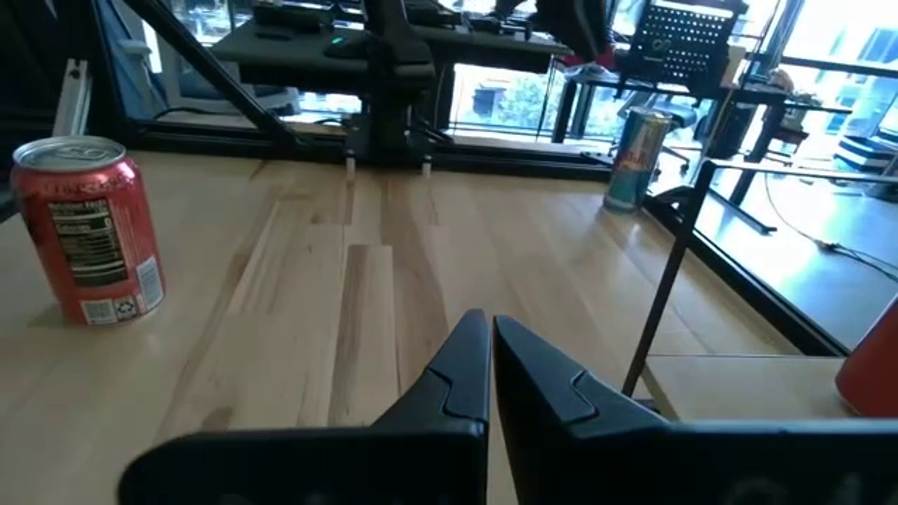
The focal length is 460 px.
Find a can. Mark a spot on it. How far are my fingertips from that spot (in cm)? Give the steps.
Where the fingertips would meet: pixel (501, 331), depth ≈ 10.9 cm
Can: pixel (76, 174), depth ≈ 26.6 cm
Forward = object depth − fingertip depth = 26.6 − 10.9 = 15.7 cm
Right of the fingertips ≈ -23.6 cm
Down from the fingertips ≈ -6.5 cm
Total distance = √(forward² + right² + down²) = √(15.7² + (-23.6)² + (-6.5)²) = 29.1 cm
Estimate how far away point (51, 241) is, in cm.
27.9
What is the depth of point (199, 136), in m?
0.627
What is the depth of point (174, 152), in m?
0.614
